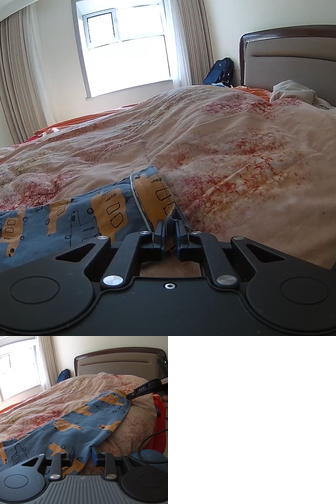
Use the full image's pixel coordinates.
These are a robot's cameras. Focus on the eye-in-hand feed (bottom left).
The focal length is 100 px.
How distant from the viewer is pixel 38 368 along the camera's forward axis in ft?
7.74

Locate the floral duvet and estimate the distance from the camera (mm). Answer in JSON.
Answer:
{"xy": [51, 403], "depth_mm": 450}

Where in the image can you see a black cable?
(146, 439)

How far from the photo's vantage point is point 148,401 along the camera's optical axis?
0.31 meters

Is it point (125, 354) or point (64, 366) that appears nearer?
point (125, 354)

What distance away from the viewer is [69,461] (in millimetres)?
94

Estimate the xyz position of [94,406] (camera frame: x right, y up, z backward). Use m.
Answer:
(0.034, 0.042, -0.297)

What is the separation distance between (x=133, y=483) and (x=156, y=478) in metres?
0.02

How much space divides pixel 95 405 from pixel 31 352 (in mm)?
3717

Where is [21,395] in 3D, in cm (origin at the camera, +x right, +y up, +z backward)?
(-169.5, 69.8, -215.7)

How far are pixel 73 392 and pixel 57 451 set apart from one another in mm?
392

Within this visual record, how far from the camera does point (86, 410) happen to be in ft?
0.96

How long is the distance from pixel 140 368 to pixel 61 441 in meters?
1.37

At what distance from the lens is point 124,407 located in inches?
10.56

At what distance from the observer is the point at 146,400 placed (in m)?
0.31

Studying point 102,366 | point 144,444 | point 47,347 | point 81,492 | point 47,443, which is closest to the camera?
point 81,492

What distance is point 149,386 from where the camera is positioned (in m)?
0.19

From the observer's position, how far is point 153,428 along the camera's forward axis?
249 millimetres

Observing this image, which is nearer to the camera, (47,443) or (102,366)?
(47,443)
